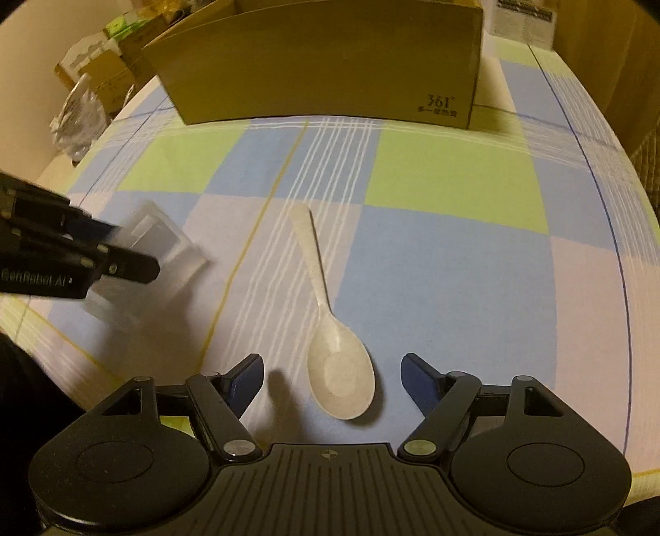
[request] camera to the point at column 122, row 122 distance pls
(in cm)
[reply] roughly 37.8 centimetres
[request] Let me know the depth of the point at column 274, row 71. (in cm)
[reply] roughly 23.9 centimetres
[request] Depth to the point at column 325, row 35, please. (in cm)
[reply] roughly 19.4 centimetres
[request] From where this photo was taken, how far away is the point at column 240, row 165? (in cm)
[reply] roughly 26.4 centimetres
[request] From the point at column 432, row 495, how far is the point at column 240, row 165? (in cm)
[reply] roughly 28.4 centimetres
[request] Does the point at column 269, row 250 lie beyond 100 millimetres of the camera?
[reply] yes
